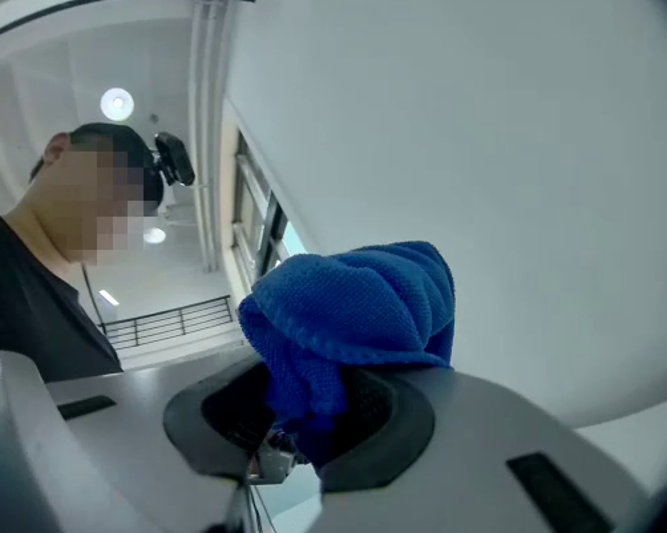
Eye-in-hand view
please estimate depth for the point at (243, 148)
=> 272.6 cm
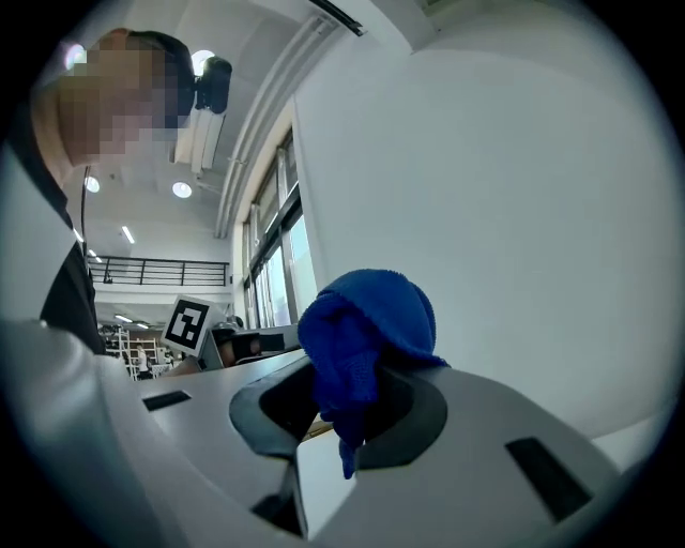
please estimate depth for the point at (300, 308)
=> 166.7 cm
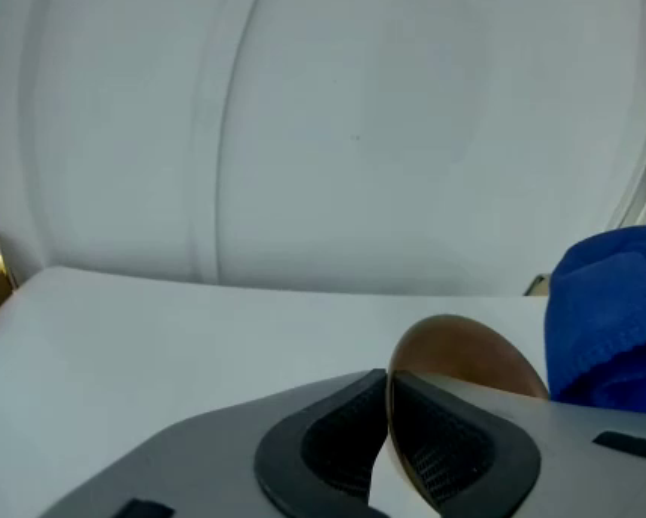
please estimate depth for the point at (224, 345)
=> 25.5 cm
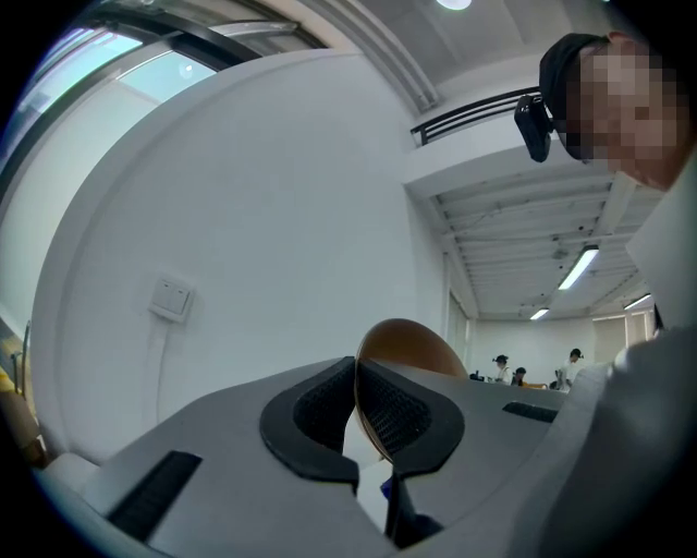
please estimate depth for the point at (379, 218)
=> 84.1 cm
